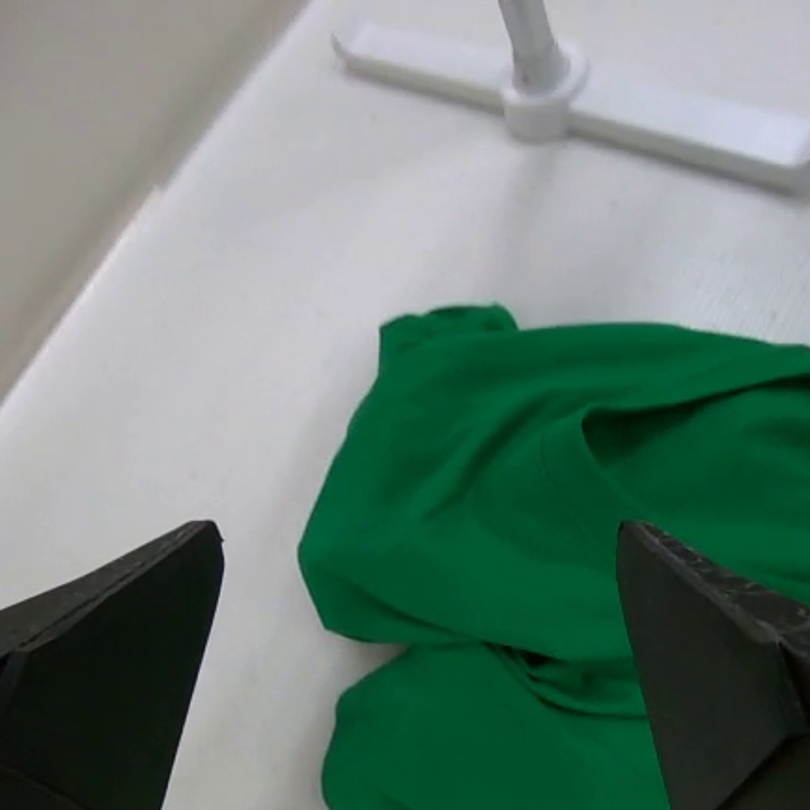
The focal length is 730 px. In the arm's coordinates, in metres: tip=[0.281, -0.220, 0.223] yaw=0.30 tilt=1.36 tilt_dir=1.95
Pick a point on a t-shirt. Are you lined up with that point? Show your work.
T-shirt: pixel (568, 514)
Where the gripper would land, going straight down: (557, 656)
Error right in the picture: about 0.009 m
Error up in the picture: about 0.052 m
Picture right, in the arm's axes = (cos(yaw), sin(yaw)) = (cos(0.30), sin(0.30)) = (0.955, 0.296)
Picture up, in the arm's axes = (-sin(yaw), cos(yaw)) = (-0.296, 0.955)
Move = error right * picture right + error up * picture up = 0.009 * (0.955, 0.296) + 0.052 * (-0.296, 0.955) = (-0.007, 0.052) m
Goal = tip + move = (0.281, -0.220) + (-0.007, 0.052) = (0.274, -0.168) m
Length of the move = sqrt((-0.007)^2 + 0.052^2) = 0.052 m
Lined up (within 0.02 m)? 0.052 >= 0.02, so no
